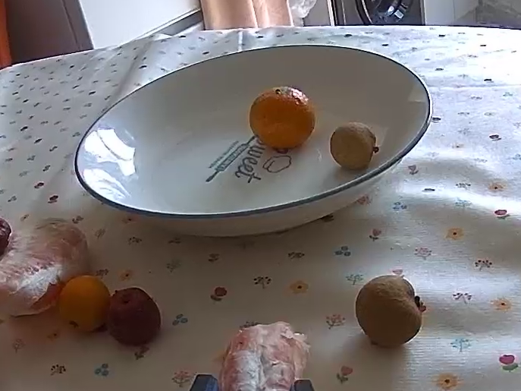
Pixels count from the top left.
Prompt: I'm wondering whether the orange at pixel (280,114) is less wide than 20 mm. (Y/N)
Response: N

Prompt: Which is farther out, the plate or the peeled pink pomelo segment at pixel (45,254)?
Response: the plate

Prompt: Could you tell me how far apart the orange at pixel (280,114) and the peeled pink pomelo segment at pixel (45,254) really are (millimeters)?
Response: 157 mm

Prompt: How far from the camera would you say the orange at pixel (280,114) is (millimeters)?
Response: 327 mm

